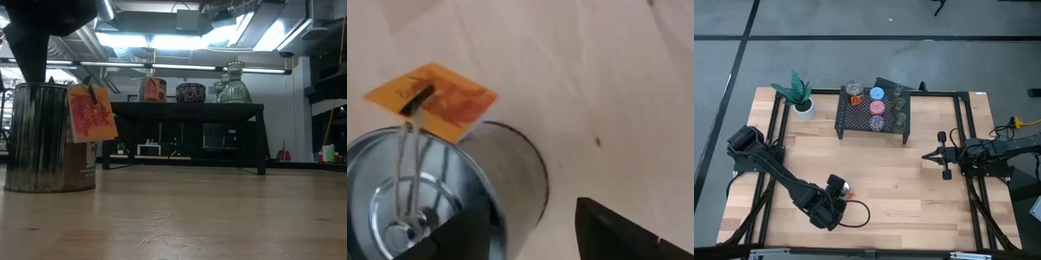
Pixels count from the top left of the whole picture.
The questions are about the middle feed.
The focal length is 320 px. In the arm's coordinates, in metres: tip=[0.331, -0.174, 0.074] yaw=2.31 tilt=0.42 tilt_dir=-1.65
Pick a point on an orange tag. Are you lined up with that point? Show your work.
Orange tag: pixel (432, 100)
Where the gripper would land: (560, 181)
Offset right in the picture: about -0.038 m
Offset up in the picture: about 0.039 m
Picture right, in the arm's axes = (cos(yaw), sin(yaw)) = (cos(2.31), sin(2.31)) = (-0.674, 0.739)
Picture up, in the arm's axes = (-sin(yaw), cos(yaw)) = (-0.739, -0.674)
Move = offset right * picture right + offset up * picture up = -0.038 * (-0.674, 0.739) + 0.039 * (-0.739, -0.674) = (-0.003, -0.054) m
Target = tip + move = (0.331, -0.174) + (-0.003, -0.054) = (0.328, -0.228) m
Distance to move = sqrt((-0.003)^2 + (-0.054)^2) = 0.054 m
Lined up (within 0.02 m)? 0.054 >= 0.02, so no
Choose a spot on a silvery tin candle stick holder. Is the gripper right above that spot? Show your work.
Silvery tin candle stick holder: pixel (420, 201)
Where the gripper would land: (560, 181)
Offset right in the picture: about -0.042 m
Offset up in the picture: about 0.002 m
Picture right, in the arm's axes = (cos(yaw), sin(yaw)) = (cos(2.31), sin(2.31)) = (-0.674, 0.739)
Picture up, in the arm's axes = (-sin(yaw), cos(yaw)) = (-0.739, -0.674)
Move = offset right * picture right + offset up * picture up = -0.042 * (-0.674, 0.739) + 0.002 * (-0.739, -0.674) = (0.027, -0.032) m
Target = tip + move = (0.331, -0.174) + (0.027, -0.032) = (0.358, -0.206) m
Distance to move = sqrt(0.027^2 + (-0.032)^2) = 0.042 m
Lined up (within 0.02 m)? 0.042 >= 0.02, so no
